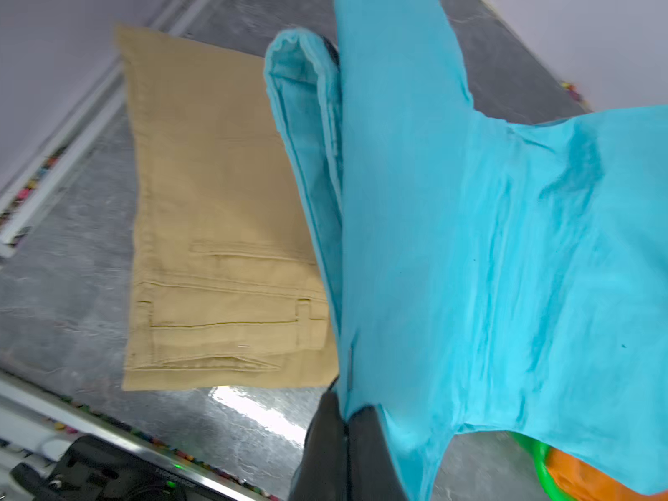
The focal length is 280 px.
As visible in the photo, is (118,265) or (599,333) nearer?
(599,333)

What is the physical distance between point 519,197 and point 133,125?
1.163ft

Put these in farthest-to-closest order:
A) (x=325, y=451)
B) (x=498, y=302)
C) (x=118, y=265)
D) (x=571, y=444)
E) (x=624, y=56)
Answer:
(x=624, y=56) → (x=118, y=265) → (x=571, y=444) → (x=498, y=302) → (x=325, y=451)

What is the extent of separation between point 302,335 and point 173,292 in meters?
0.137

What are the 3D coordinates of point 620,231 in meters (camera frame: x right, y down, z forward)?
(0.212, -0.013, 0.206)

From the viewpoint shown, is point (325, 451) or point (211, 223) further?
point (211, 223)

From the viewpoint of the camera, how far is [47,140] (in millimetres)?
283

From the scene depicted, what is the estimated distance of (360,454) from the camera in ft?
0.219

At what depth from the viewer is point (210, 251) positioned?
284 mm

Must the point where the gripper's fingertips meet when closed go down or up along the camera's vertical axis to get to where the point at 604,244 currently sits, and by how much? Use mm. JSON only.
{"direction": "up", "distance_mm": 54}

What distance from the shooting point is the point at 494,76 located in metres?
0.449

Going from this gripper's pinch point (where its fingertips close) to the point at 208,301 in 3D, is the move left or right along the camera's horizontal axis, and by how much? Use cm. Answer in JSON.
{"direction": "left", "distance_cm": 12.7}

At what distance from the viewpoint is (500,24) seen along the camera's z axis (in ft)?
1.501

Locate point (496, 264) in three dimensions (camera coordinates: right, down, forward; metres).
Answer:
(0.116, 0.010, 0.200)

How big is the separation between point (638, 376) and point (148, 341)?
1.341ft

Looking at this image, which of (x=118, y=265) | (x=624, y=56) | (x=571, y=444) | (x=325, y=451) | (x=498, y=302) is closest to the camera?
(x=325, y=451)

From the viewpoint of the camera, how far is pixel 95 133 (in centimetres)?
29.5

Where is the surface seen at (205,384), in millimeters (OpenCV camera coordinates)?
(-134, 131, 293)

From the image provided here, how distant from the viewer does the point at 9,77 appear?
23.8 cm

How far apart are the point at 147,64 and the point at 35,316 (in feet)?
0.856

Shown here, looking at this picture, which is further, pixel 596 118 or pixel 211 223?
pixel 211 223

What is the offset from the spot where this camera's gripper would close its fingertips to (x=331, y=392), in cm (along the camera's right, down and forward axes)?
(-0.1, -0.8, -0.9)

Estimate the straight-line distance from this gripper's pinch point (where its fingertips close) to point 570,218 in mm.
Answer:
218

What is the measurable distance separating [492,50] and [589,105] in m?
0.224

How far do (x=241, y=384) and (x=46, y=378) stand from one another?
0.596 ft

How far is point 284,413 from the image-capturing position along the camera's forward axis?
330 millimetres

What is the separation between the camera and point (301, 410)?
1.099ft
